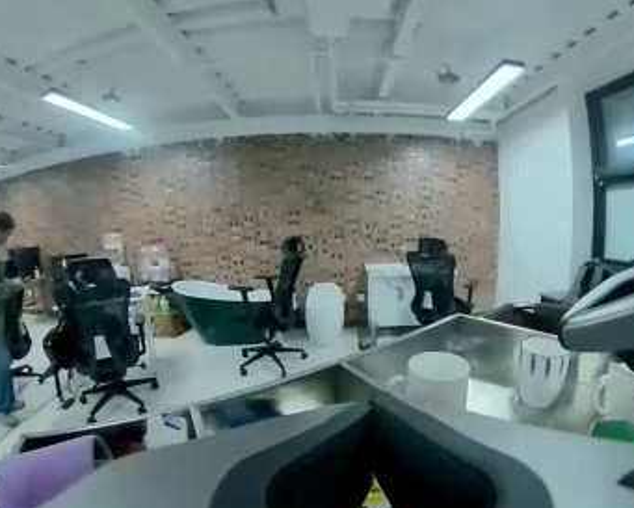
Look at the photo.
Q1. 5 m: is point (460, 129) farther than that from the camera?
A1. No

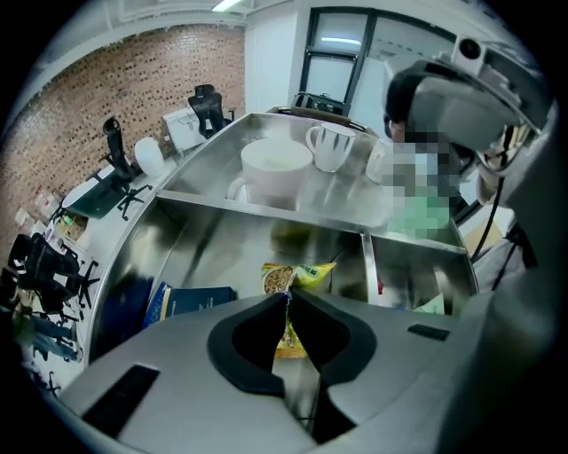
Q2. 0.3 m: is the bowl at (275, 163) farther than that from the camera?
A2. No

